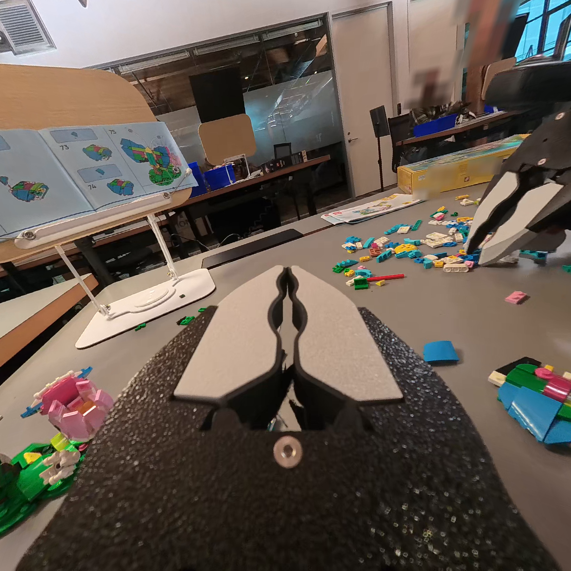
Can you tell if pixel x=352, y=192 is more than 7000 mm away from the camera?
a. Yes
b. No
b
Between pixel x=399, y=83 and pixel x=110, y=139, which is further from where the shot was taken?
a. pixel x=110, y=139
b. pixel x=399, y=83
b
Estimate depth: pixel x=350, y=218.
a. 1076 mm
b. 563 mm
b
